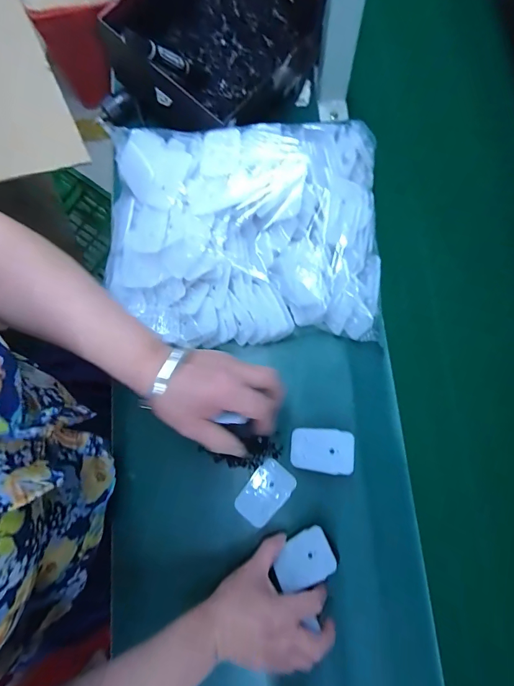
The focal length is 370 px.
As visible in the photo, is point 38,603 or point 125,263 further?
point 125,263

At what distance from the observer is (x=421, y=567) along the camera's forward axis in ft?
1.297

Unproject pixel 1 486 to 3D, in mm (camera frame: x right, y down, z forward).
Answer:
(-150, 84, 217)

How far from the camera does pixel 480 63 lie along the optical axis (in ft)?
1.871

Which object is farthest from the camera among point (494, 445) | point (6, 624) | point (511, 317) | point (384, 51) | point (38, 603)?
point (384, 51)

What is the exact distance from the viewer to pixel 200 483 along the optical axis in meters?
0.441

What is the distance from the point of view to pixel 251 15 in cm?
51.1

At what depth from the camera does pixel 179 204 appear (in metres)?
0.421

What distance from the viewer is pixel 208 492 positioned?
0.436 m

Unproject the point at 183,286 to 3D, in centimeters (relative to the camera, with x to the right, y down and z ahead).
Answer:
(-8.8, -6.8, 44.1)

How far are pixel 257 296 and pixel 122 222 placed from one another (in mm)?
196

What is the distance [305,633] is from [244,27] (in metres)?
0.734

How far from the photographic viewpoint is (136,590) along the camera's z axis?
1.283 feet

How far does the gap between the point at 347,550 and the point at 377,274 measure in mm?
313

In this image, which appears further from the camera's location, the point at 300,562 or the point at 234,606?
the point at 300,562

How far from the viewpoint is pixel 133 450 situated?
451 mm

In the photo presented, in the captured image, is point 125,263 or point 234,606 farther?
point 125,263

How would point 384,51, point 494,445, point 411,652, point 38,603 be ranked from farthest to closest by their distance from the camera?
point 384,51 → point 494,445 → point 411,652 → point 38,603

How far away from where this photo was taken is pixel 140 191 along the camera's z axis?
44.8cm

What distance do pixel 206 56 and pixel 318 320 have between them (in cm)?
41.4

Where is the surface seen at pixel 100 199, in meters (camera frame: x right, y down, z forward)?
(-0.390, -0.357, 0.918)

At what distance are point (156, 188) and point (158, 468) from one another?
0.332 m

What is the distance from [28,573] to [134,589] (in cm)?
19.5
